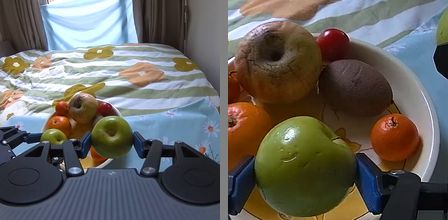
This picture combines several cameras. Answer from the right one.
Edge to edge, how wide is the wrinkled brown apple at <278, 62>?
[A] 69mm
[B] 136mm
[A] 69mm
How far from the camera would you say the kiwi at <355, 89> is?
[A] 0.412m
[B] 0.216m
[B] 0.216m
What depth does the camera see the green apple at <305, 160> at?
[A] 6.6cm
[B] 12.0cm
[B] 12.0cm
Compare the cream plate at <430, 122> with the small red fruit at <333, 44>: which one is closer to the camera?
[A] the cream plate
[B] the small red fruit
[A] the cream plate
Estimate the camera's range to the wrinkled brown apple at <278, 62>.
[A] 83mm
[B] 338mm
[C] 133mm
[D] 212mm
[D] 212mm
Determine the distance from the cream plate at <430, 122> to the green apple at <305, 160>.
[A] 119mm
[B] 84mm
[A] 119mm
